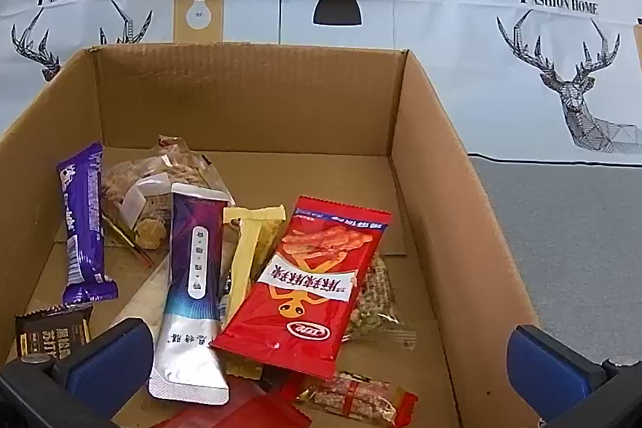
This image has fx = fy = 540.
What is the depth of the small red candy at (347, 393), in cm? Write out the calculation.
True span ≈ 6.7 cm
Opposite edges: (288, 377), (412, 412)
Apparent span = sqrt((412 - 288)^2 + (412 - 377)^2) = 129 px
Depth = focal length * true span / apparent span = 540 * 6.7 / 129 = 28.0 cm
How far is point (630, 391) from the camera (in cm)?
7.5
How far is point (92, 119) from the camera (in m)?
0.440
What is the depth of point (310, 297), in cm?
29.6
